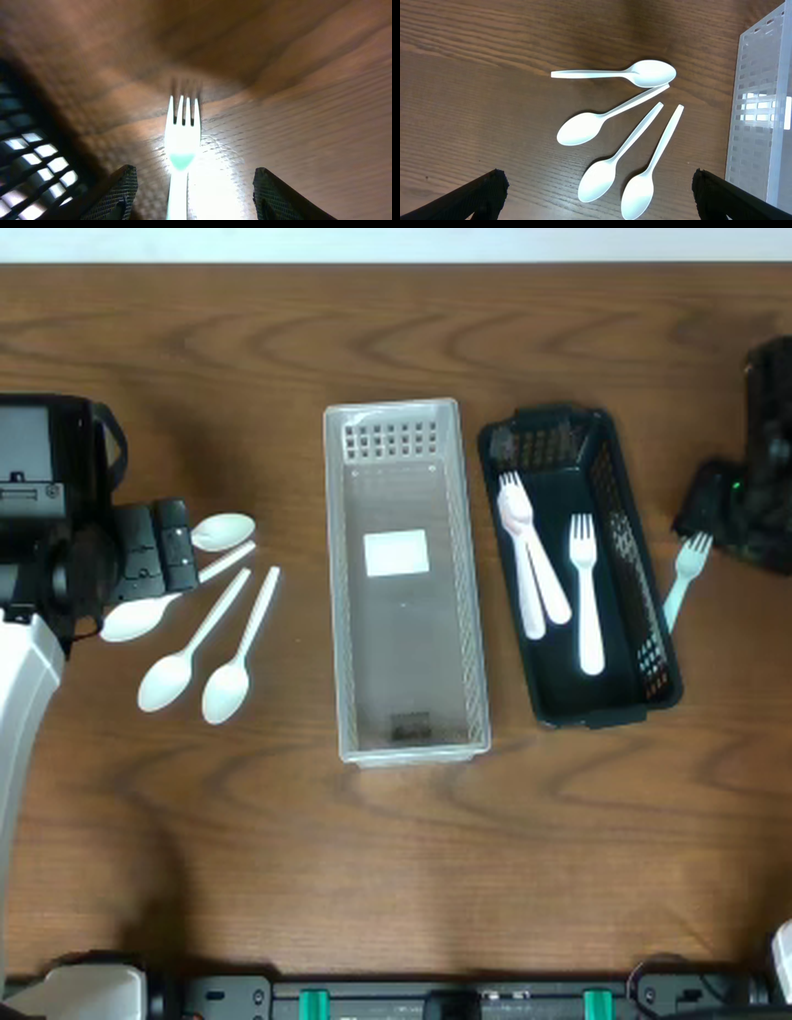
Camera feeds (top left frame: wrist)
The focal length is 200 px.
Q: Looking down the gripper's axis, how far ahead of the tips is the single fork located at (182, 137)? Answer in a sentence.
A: Counting only the direction the gripper points, the single fork located at (182, 137) is ahead of the jaw tips by 5.2 cm.
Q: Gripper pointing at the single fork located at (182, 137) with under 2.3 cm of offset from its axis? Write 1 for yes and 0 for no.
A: 1
